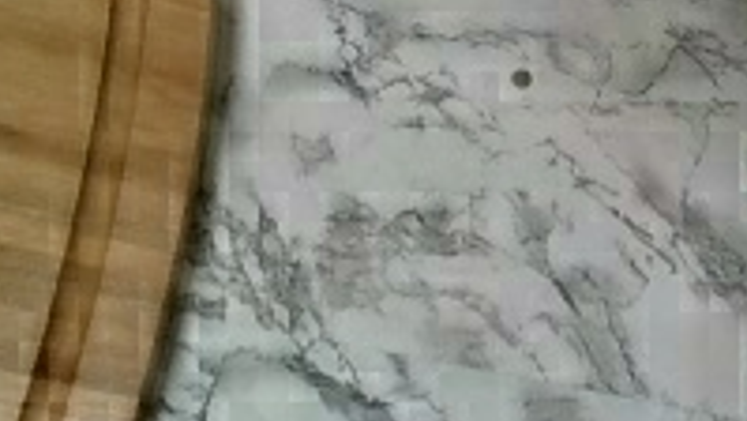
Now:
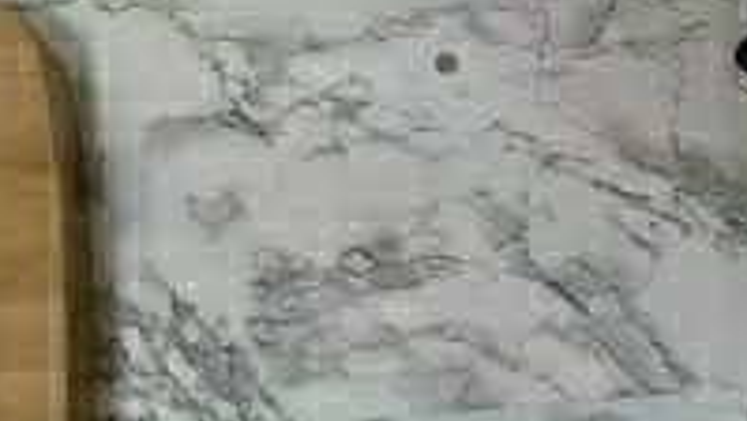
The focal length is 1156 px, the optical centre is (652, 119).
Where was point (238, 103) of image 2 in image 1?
[350, 66]
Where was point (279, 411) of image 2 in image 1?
[322, 326]
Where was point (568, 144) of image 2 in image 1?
[600, 173]
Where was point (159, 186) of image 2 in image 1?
[271, 117]
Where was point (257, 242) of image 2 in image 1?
[337, 185]
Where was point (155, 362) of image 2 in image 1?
[234, 260]
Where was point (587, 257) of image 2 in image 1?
[590, 269]
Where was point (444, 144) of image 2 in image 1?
[503, 146]
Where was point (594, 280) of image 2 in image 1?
[591, 289]
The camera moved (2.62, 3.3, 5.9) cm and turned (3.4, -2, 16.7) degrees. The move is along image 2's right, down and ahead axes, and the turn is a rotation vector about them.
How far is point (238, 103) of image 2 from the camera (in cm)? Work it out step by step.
In image 1: (350, 66)
Lens distortion: small
Corrected for the turn = (350, 66) rotated by (-3.4, 2, -16.7) degrees = (399, 216)
Shift in x = 399 - 238 = 161 px
Pixels from centre = 399 - 652 = -253 px
Depth = (focal length · move right - pixels from centre · move ahead) / shift = (1156 · 2.62 - (-253) · 5.9) / 161 = (3028.72 - (-1492.7)) / 161 = 4521.42 / 161 = 28.1 cm
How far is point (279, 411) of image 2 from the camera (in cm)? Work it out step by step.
In image 1: (322, 326)
Lens distortion: small
Corrected for the turn = (322, 326) rotated by (-3.4, 2, -16.7) degrees = (444, 476)
Shift in x = 444 - 279 = 165 px
Pixels from centre = 444 - 652 = -208 px
Depth = (focal length · move right - pixels from centre · move ahead) / shift = (1156 · 2.62 - (-208) · 5.9) / 165 = (3028.72 - (-1227.2)) / 165 = 4255.92 / 165 = 25.8 cm
